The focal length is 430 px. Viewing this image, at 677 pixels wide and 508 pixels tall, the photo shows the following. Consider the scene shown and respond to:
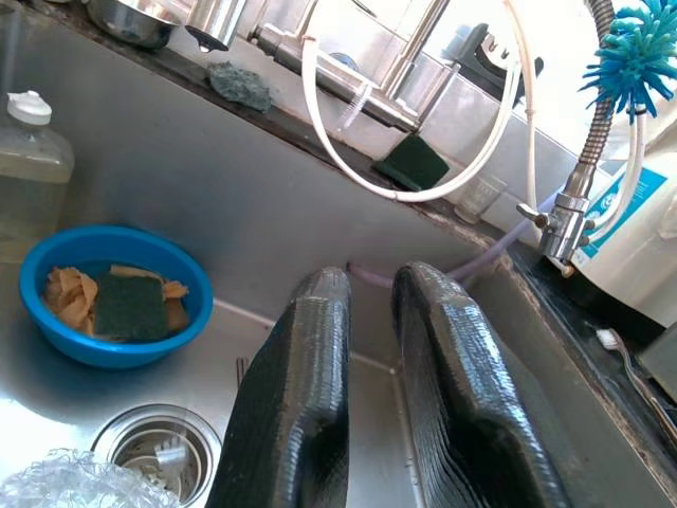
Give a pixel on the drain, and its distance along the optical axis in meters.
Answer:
(159, 454), 0.354 meters

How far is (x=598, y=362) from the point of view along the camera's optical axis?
35.3 cm

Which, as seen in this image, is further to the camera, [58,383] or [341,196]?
[341,196]

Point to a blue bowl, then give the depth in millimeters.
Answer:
(111, 312), 398 millimeters

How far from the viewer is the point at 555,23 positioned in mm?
489

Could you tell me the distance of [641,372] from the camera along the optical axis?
36.2cm

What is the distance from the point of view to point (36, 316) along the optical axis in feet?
1.09

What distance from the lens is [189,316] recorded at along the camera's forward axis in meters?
0.44

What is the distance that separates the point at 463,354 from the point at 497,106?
1.607ft

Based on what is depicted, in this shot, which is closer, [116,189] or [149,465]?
[149,465]

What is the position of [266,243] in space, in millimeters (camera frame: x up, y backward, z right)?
(11, -478, -87)

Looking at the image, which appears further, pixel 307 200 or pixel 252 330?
pixel 252 330

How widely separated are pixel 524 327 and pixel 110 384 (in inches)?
15.38

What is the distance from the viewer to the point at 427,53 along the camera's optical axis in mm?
438

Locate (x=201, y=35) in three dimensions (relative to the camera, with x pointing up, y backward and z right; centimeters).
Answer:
(11.4, -21.8, -7.4)

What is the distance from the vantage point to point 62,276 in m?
0.39

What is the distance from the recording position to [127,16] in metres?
0.37

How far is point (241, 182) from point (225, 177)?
0.02 m

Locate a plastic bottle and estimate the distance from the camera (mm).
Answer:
(32, 159), 361 mm

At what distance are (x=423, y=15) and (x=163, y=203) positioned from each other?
32.4 centimetres
